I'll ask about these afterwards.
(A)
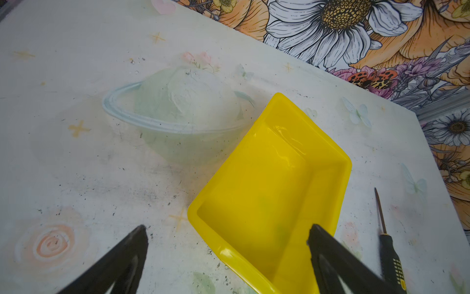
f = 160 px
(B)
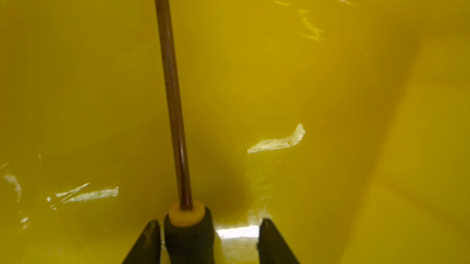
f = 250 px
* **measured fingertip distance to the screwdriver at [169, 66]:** 6 cm
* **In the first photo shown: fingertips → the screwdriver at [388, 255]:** 41 cm
